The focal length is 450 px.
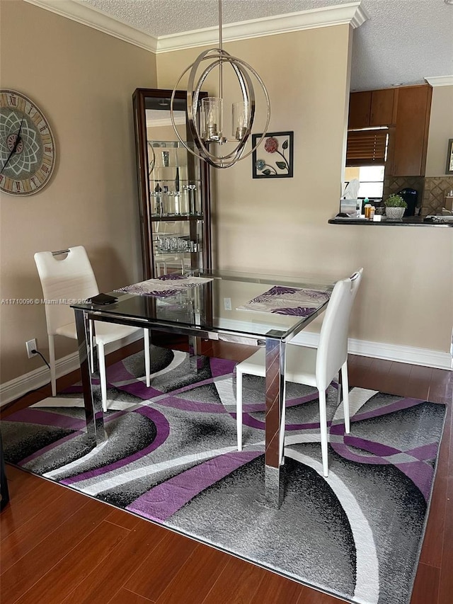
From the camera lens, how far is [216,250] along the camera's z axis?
419 cm

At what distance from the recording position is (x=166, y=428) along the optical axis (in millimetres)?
2562

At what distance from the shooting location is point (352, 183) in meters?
3.87

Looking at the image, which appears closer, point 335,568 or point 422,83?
point 335,568

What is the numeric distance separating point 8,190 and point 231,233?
1.89 metres

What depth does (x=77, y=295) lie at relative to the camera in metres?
3.09

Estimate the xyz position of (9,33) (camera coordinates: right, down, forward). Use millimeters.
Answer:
(-1306, -1615, 2725)

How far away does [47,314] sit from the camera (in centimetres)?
287

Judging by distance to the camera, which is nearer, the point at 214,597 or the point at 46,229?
the point at 214,597

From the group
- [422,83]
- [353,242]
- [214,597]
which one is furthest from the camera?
[422,83]

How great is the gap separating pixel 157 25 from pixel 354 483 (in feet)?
11.7

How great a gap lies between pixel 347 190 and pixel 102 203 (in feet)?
6.78

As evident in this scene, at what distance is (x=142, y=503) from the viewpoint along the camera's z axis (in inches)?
77.6

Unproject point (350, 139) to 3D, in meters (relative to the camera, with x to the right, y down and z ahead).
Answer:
(1.54, -2.02, 5.64)

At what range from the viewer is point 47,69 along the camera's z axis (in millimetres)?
3006

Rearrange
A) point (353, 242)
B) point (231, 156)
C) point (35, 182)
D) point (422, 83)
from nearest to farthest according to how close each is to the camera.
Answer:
point (231, 156) < point (35, 182) < point (353, 242) < point (422, 83)

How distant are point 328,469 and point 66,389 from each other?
1850 mm

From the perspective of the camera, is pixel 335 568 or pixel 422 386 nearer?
pixel 335 568

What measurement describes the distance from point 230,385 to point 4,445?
140 centimetres

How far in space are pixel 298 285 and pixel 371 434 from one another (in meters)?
0.92

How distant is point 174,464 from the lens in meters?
2.25

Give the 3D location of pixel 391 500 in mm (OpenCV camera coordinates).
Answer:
(726, 870, 1988)

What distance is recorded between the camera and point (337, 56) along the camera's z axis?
3.34 m
